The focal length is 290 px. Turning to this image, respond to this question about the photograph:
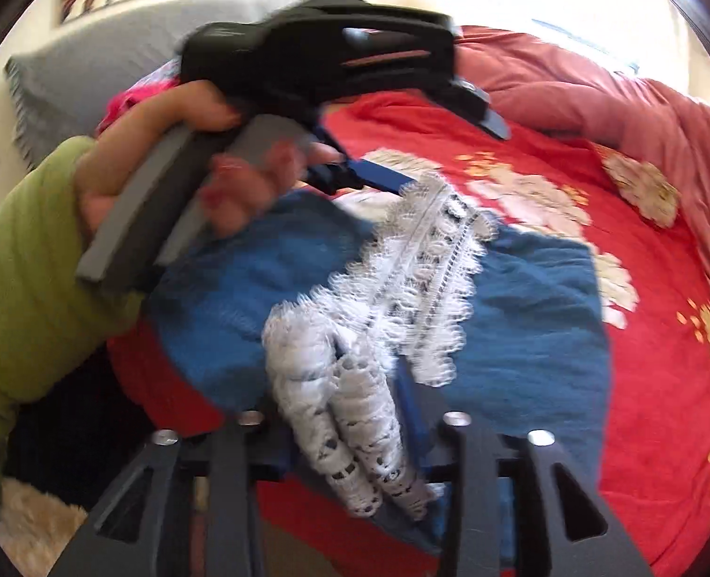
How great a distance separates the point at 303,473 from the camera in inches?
4.08

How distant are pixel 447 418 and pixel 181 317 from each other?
148 mm

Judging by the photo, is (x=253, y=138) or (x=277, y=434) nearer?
(x=277, y=434)

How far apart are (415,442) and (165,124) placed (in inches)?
6.10

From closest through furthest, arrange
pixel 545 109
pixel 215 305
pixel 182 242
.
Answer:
pixel 182 242 → pixel 215 305 → pixel 545 109

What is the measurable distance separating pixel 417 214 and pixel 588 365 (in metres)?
0.15

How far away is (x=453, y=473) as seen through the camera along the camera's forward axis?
60mm

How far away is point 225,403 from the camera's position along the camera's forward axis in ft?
0.41

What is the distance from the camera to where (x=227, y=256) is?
0.17 m

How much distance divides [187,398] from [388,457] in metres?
0.13

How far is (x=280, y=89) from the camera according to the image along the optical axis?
10.2 centimetres

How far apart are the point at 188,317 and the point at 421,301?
0.13m

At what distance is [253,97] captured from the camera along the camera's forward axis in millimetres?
102

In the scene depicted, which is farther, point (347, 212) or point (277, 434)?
point (347, 212)

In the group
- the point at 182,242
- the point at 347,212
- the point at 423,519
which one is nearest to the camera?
the point at 423,519

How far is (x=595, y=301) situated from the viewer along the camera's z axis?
0.478ft

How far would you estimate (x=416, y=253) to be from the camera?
170mm

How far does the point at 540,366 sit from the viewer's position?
124 mm

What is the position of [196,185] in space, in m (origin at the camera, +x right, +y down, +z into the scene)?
(-0.065, -0.043, 0.101)

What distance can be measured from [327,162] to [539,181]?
34.1 cm

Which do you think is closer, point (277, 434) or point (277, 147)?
point (277, 434)

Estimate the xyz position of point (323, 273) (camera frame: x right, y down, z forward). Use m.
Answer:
(-0.020, -0.010, 0.178)

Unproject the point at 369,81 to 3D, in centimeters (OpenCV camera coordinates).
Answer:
(0.6, -9.1, 10.3)
